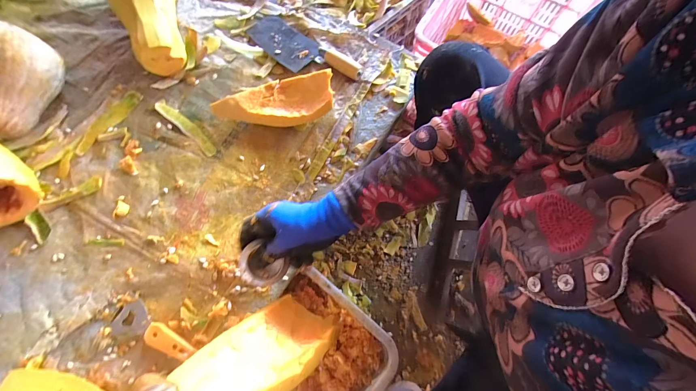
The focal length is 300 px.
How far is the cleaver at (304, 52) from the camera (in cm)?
61.2
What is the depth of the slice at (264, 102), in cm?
55.1
